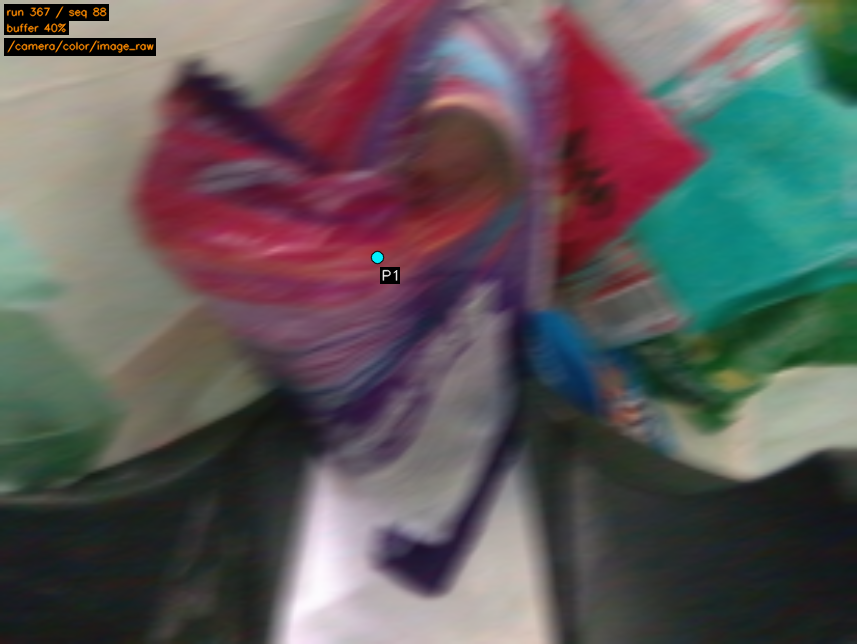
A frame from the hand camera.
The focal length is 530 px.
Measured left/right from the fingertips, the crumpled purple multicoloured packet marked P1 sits 9 mm left.
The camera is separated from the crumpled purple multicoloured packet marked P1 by 103 mm.
